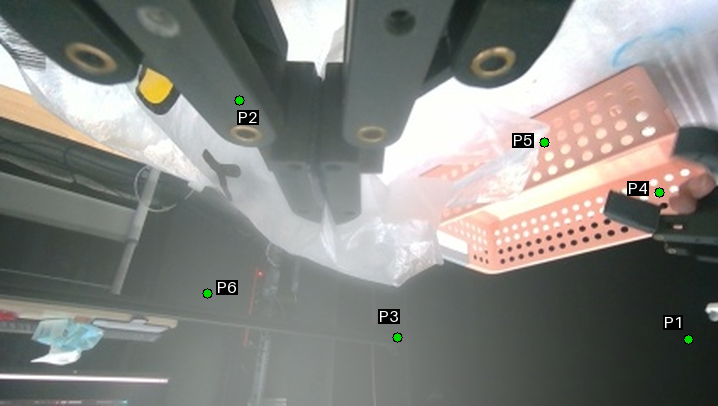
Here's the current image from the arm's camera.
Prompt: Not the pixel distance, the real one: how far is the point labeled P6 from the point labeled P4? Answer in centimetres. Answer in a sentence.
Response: As the crow flies, the point labeled P6 to the point labeled P4 is 182.5cm.

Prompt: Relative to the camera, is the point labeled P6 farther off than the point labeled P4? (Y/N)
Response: Y

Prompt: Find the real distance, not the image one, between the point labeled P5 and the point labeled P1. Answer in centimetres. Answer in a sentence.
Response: A string stretched from the point labeled P5 to the point labeled P1 would measure 87.7cm.

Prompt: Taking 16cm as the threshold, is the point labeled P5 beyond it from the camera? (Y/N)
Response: Y

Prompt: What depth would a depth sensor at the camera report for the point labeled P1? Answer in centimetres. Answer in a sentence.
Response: The point labeled P1 has a depth from the camera of 86.3cm.

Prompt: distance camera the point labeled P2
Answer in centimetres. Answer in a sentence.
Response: The point labeled P2 has a depth from the camera of 6.2cm.

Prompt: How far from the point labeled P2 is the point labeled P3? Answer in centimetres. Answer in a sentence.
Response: The estimated distance from the point labeled P2 to the point labeled P3 is 140.8cm.

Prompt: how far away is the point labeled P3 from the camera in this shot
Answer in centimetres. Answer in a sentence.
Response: In this image, the depth of the point labeled P3 is roughly 136.3cm.

